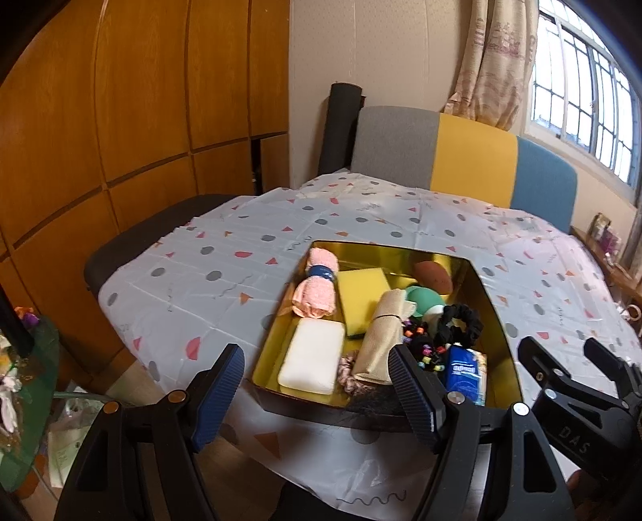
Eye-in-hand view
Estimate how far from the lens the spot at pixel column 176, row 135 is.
0.701 metres

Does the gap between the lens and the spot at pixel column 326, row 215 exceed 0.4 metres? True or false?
True

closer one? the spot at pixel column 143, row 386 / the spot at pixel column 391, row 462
The spot at pixel column 391, row 462

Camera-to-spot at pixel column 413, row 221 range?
0.595 metres

